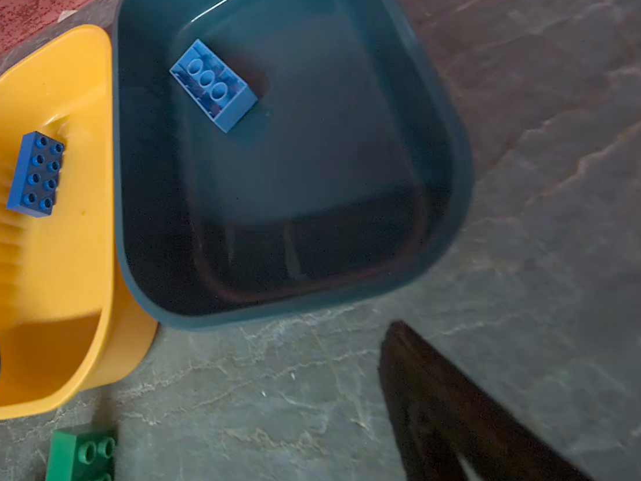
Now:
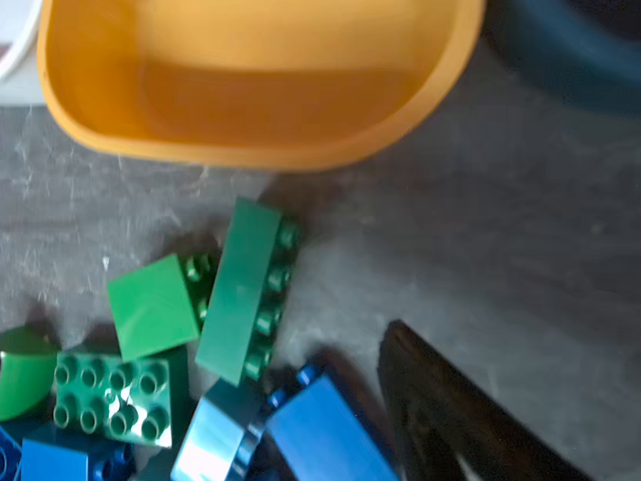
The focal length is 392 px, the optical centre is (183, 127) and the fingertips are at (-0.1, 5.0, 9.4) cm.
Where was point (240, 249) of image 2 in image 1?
[56, 475]
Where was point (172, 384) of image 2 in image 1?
out of view
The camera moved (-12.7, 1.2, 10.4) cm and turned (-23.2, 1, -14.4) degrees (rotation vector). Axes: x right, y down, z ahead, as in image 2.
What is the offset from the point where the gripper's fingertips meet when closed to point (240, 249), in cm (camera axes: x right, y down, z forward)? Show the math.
In image 1: (56, 475)
Lens distortion: small
Corrected for the turn = (56, 475) rotated by (23.2, -1, 14.4) degrees = (26, 228)
Shift in x = 26 - 240 = -214 px
Pixels from centre = 26 - 183 = -157 px
Depth = (focal length × move right - pixels from centre × move ahead) / shift = (392 × (-12.7) - (-157) × 10.4) / (-214) = (-4978.4 - (-1632.8)) / (-214) = -3345.6 / (-214) = 15.6 cm
Right of the camera ≈ 2.3 cm
Down from the camera ≈ 4.6 cm
From the fingertips = (right, down, depth) - fingertips = (2.3, 4.6, 15.6) - (-0.1, 5.0, 9.4) = (2.4, -0.4, 6.2) cm
Would the fingertips close on that exact spot? no
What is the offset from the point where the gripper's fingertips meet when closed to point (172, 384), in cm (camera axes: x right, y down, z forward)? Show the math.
In image 1: out of view, so can't triangulate
Depth ≈ 17.5 cm
Right of the camera ≈ -0.5 cm
Down from the camera ≈ 10.8 cm
From the fingertips = (right, down, depth) - fingertips = (-0.5, 10.8, 17.5) - (-0.1, 5.0, 9.4) = (-0.4, 5.8, 8.1) cm
Would the fingertips close on that exact spot? no
